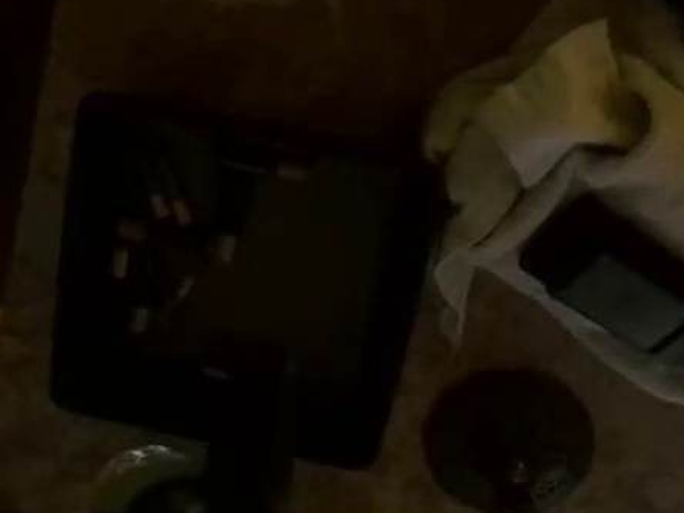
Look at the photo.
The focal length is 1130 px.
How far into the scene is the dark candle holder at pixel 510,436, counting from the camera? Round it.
approx. 24 in
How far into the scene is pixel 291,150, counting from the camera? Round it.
approx. 22 in
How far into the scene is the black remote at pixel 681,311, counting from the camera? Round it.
approx. 21 in
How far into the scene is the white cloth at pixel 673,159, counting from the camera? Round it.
approx. 19 in
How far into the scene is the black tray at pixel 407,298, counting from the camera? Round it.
approx. 22 in
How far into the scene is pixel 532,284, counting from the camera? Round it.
approx. 22 in
